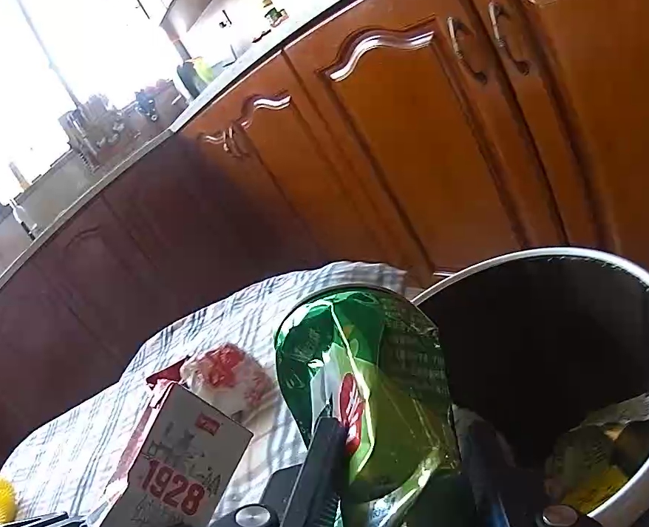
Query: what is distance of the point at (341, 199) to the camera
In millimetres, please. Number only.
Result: 1158
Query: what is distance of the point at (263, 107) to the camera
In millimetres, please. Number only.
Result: 1112
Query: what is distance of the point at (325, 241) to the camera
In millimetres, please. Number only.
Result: 1366
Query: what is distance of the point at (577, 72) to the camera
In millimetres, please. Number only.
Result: 504
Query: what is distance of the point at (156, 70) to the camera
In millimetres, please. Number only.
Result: 2140
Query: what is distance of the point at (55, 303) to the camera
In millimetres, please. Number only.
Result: 1482
